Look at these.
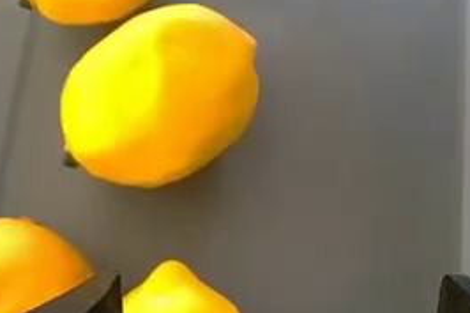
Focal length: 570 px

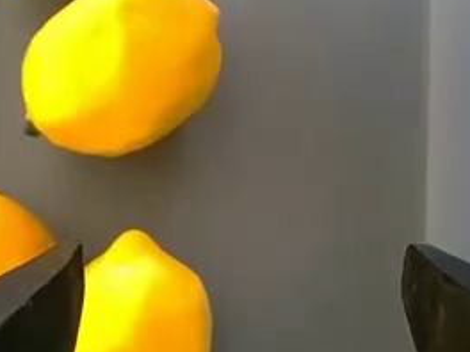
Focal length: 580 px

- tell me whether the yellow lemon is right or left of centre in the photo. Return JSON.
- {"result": "left"}
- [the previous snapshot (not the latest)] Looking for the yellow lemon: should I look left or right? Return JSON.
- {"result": "left"}
